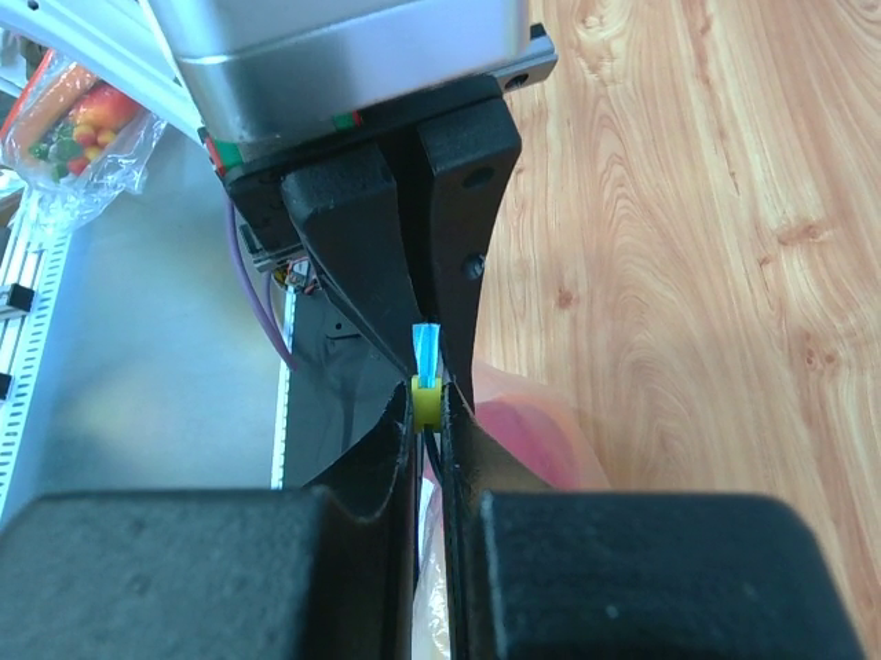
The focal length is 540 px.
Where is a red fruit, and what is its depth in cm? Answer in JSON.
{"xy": [105, 109], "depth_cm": 66.3}
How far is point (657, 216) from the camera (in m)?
0.413
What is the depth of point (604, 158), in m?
0.446
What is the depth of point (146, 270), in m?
0.601
